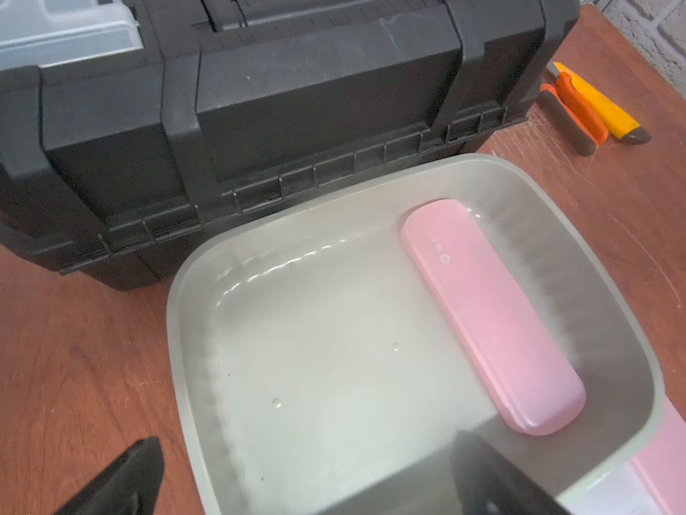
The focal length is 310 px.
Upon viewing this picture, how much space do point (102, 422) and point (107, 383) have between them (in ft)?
0.09

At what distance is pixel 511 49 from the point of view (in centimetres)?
23.1

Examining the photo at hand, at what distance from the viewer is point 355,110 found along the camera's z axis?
20.5 centimetres

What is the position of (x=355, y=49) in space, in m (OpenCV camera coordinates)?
(0.006, -0.109, 0.182)

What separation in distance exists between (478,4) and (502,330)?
23.2 cm

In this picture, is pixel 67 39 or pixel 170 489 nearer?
pixel 67 39

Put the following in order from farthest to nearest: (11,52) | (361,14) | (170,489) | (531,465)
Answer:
(531,465) → (170,489) → (361,14) → (11,52)

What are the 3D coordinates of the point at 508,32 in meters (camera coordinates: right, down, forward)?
(0.105, -0.135, 0.219)

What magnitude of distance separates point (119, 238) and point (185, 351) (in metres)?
0.09

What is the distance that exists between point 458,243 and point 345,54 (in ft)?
0.67

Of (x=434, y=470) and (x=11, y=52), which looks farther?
(x=434, y=470)

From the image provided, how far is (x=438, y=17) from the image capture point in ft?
0.65

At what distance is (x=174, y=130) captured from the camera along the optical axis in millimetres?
150

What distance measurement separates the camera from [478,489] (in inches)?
3.31

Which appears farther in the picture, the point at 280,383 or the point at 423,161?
the point at 423,161

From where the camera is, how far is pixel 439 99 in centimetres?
23.4

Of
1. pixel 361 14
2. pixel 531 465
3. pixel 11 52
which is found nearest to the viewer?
pixel 11 52

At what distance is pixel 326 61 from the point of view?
176mm

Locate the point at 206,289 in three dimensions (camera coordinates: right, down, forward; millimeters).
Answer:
(-115, 25, 251)

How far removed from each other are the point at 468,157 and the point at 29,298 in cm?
42.3

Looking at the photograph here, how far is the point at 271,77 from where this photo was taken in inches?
6.50

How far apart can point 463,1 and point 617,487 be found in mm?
376

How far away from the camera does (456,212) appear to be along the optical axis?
33.4 centimetres
